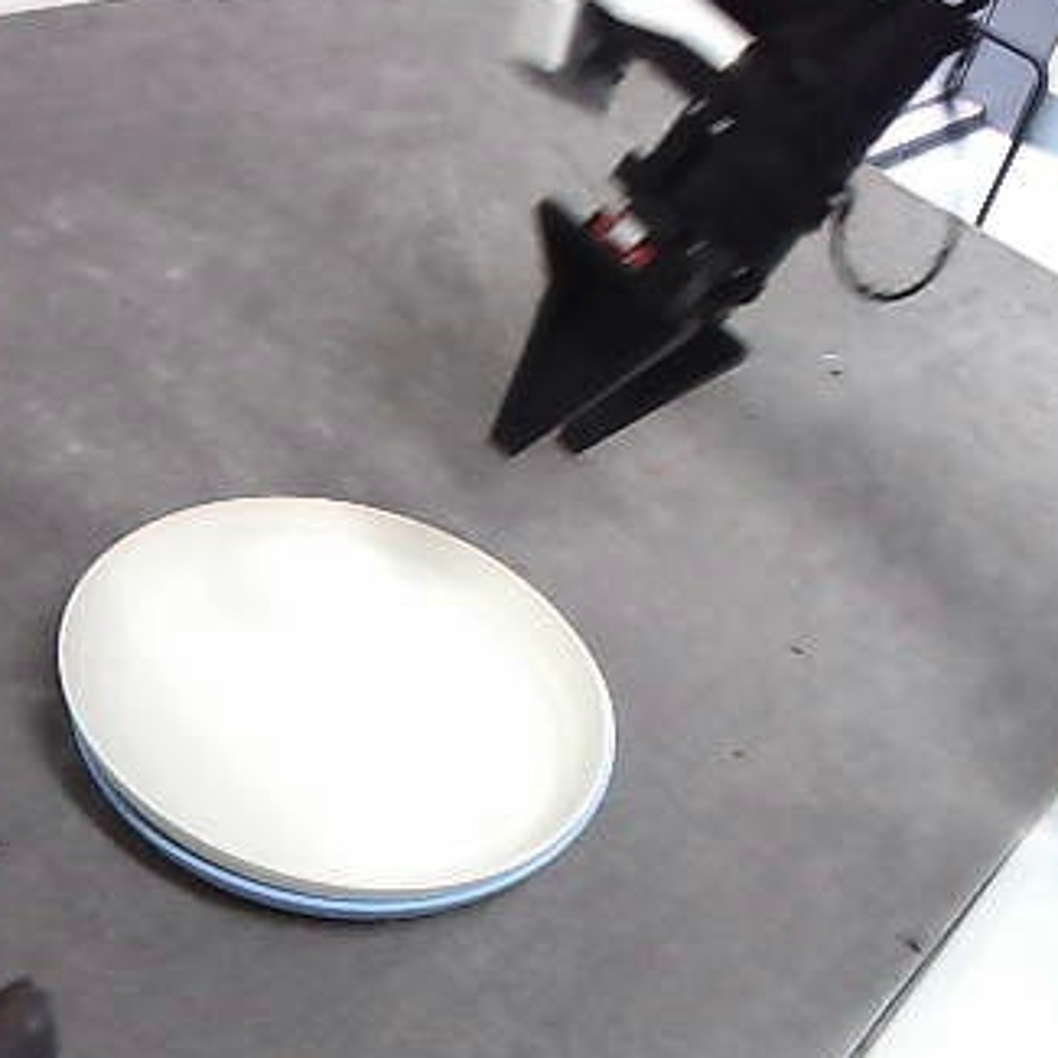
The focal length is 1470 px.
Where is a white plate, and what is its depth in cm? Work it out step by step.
Location: (340, 704)
Opposite edges: (60, 657), (613, 742)
Apparent size = sqrt((613 - 60)^2 + (742 - 657)^2) = 559 px
Physical size ≈ 20.1 cm
Depth = focal length * physical size / apparent size = 1470 * 20.1 / 559 = 52.9 cm
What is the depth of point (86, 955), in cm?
47.0
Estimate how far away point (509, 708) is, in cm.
57.8
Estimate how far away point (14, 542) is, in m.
0.597
